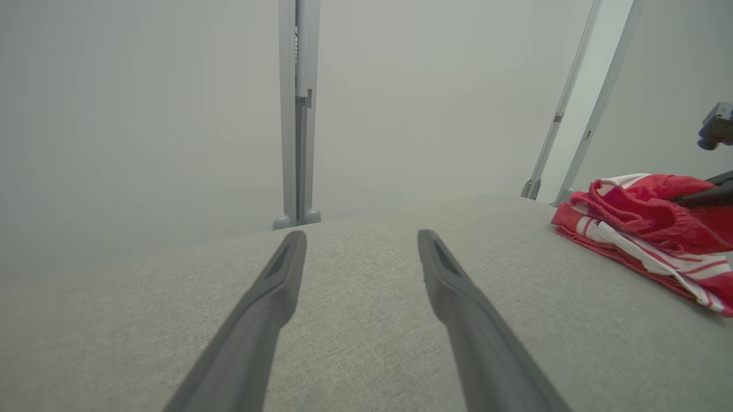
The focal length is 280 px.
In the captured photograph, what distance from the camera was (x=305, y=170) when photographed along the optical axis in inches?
24.43

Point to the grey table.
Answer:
(367, 320)

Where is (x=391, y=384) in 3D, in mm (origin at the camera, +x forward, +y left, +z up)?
(160, -14, -95)

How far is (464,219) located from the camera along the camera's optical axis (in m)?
0.404

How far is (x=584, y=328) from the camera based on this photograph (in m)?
0.216

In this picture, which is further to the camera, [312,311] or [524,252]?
[524,252]

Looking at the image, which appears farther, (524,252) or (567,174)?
(567,174)

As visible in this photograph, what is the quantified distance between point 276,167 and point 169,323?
43.1 centimetres

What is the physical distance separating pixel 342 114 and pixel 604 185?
18.83 inches

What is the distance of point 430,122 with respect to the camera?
2.439 feet

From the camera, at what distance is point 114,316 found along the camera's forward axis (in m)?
0.188

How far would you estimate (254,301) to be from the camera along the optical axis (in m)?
0.069

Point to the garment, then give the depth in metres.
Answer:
(641, 220), 0.296 metres

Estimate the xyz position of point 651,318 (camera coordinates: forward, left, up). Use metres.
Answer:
(0.237, -0.253, -0.088)

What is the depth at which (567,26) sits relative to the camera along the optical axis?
861 mm

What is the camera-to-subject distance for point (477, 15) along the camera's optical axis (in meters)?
0.670

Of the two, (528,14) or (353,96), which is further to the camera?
(528,14)

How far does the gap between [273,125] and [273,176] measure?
102 mm

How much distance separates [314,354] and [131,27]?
49.6 centimetres
